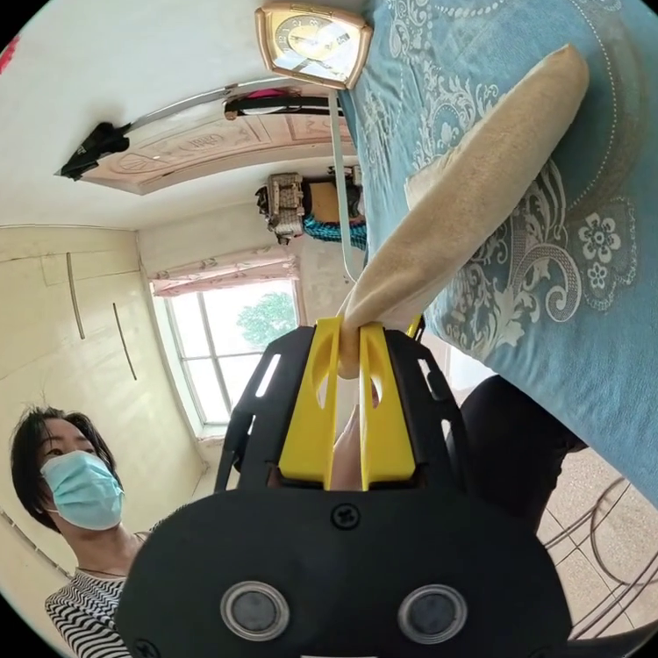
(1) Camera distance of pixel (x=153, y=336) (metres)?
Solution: Roughly 3.66 m from the viewpoint.
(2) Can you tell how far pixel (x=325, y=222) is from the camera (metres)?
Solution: About 2.57 m.
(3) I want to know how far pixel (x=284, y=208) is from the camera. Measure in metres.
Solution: Its depth is about 2.29 m.
